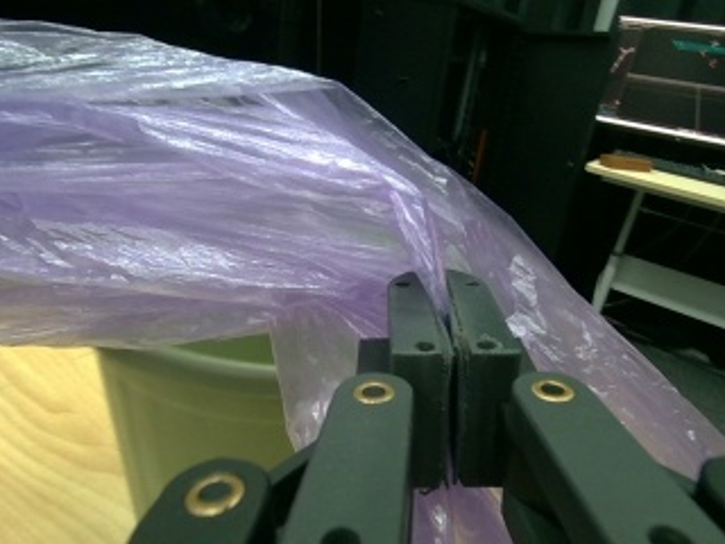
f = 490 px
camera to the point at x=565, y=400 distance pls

~0.07 m

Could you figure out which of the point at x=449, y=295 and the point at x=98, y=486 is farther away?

The point at x=98, y=486

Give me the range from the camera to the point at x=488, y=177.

~2.05 m

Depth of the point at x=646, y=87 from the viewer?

~1.58 m

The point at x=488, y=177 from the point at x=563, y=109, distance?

~0.48 m

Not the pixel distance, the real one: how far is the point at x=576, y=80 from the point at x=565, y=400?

~1.76 m

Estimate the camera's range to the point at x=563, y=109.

~1.62 m

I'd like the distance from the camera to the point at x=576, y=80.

~1.57 m

